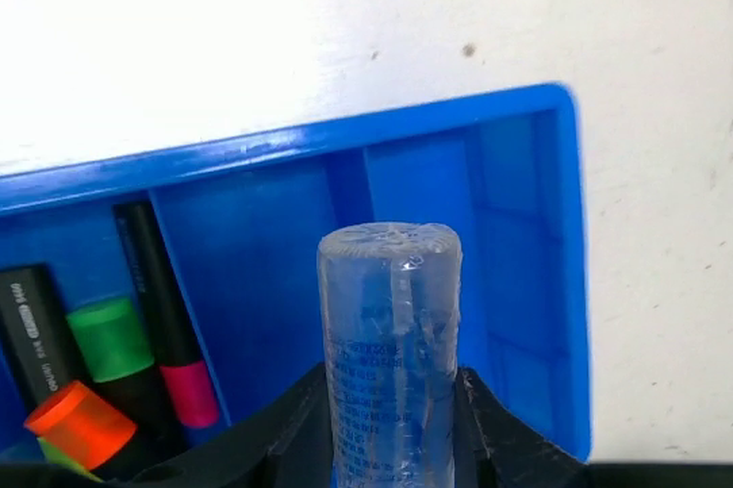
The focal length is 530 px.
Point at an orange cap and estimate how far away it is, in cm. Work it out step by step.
Pixel: (77, 421)
Edge pixels: (48, 400), (116, 452)
Size in pixels = sqrt((116 - 48)^2 + (452 - 400)^2) = 86 px
True size ≈ 3.4 cm
Distance from the camera = focal length * true size / size in pixels = 530 * 3.4 / 86 = 21.0 cm
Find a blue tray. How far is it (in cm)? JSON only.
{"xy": [486, 166], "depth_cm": 28.4}
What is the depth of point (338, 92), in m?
0.260
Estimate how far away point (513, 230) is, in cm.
28.0
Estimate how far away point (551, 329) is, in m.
0.277
